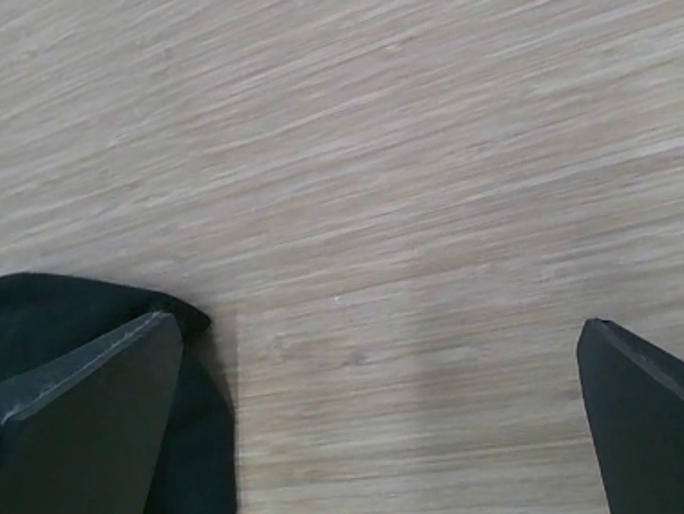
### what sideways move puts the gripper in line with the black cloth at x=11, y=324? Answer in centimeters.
left 18.0 centimeters

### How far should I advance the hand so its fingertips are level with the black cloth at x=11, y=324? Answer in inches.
roughly 4.3 inches

